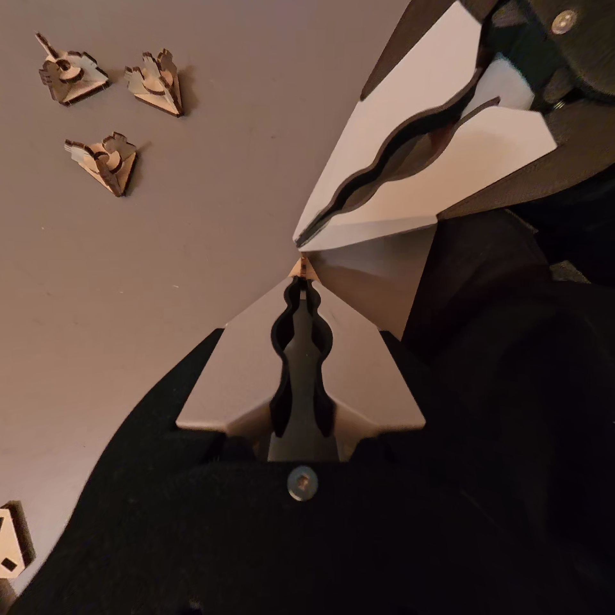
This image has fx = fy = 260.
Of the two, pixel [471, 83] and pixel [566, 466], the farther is pixel [566, 466].
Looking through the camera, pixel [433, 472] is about 5.6 centimeters away.
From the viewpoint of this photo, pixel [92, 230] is 14.2 centimeters away.
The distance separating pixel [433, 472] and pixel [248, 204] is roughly 15.8 centimeters.
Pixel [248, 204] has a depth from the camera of 16.0 centimeters.
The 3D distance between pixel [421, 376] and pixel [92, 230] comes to 17.8 centimeters.
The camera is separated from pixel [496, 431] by 15.7 centimeters.
